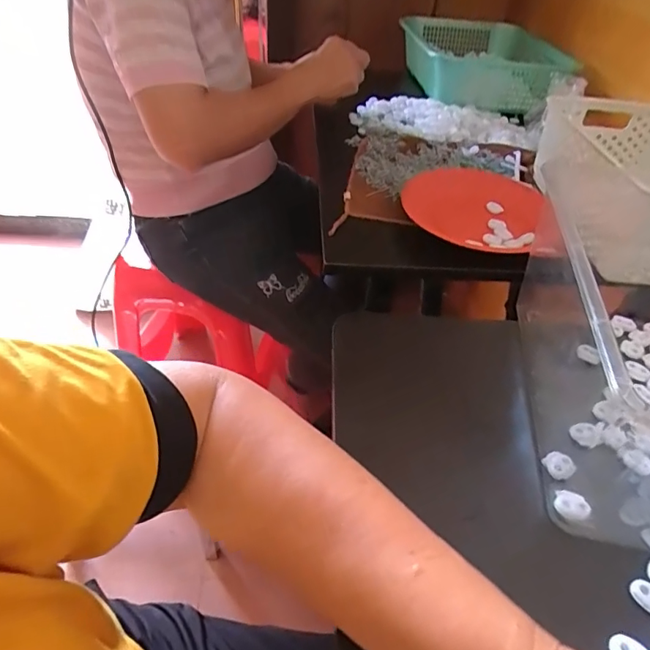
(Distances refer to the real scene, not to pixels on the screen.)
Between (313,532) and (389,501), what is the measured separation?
40 millimetres

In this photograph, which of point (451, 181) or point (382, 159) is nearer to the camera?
point (451, 181)

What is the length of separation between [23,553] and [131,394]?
0.079 meters

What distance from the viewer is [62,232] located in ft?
5.804

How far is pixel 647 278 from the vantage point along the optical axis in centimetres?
54.1

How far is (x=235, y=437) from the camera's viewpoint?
266 millimetres

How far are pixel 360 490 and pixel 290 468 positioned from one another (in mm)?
38

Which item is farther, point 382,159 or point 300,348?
point 300,348

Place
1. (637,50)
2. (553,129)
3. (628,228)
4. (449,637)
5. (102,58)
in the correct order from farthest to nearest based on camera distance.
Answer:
(637,50) > (553,129) > (102,58) > (628,228) > (449,637)

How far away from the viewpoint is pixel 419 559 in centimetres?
21.3

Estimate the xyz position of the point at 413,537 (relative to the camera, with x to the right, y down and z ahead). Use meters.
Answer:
(0.041, 0.099, 0.223)

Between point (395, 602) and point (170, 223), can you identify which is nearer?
point (395, 602)

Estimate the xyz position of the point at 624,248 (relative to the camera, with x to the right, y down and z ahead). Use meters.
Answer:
(0.332, -0.085, 0.535)

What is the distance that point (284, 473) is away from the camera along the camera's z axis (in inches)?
9.84

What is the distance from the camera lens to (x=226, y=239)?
78.1cm

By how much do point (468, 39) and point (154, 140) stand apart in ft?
3.006

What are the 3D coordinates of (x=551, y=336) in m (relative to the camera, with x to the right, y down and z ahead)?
(0.249, 0.012, 0.529)

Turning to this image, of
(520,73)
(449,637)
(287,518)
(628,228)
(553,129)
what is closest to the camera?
(449,637)

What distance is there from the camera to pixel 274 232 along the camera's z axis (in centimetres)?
94.6

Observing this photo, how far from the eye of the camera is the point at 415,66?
123.2 centimetres

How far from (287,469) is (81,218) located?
6.022ft

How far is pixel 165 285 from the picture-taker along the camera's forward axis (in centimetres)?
100.1

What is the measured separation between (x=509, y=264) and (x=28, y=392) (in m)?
0.488
